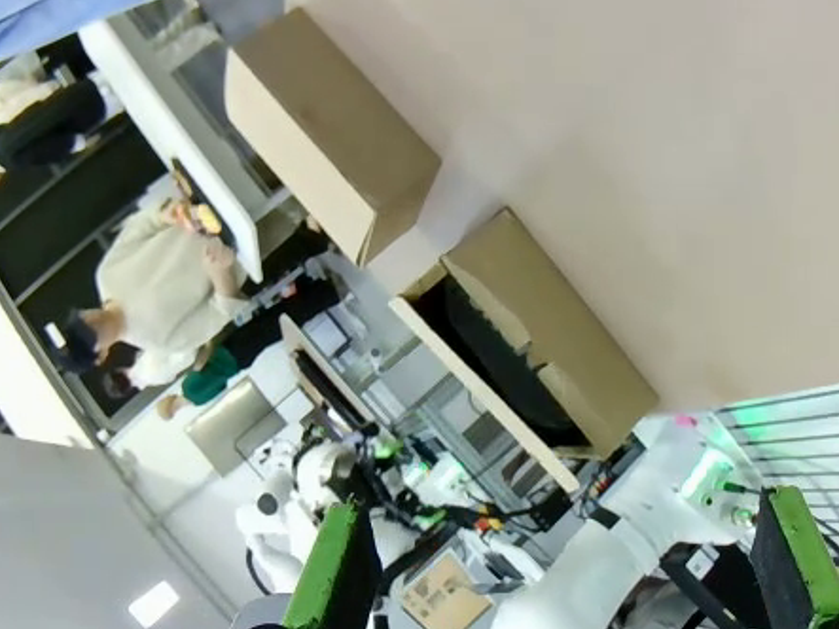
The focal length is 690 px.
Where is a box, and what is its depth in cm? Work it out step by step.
Position in the image: (497, 311)
Edges: (446, 254), (619, 445)
Size in pixels = sqrt((619 - 446)**2 + (445 - 254)**2) = 258 px
True size ~ 25.3 cm
Distance from the camera = focal length * true size / size in pixels = 690 * 25.3 / 258 = 67.7 cm
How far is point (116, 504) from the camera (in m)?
4.83
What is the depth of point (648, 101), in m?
0.41
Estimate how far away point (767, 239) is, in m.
0.42
